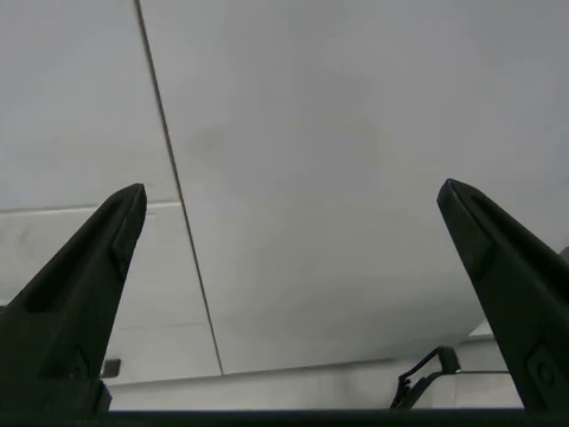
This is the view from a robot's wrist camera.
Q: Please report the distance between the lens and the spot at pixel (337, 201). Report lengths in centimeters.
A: 31.5 cm
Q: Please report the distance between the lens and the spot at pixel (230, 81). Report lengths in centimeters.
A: 22.3 cm
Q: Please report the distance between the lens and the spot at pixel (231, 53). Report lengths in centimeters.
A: 21.0 cm
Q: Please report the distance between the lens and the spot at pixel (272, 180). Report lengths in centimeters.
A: 28.9 cm
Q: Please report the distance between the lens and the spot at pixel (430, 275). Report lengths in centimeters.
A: 43.1 cm
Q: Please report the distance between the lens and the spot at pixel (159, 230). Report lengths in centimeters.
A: 31.6 cm
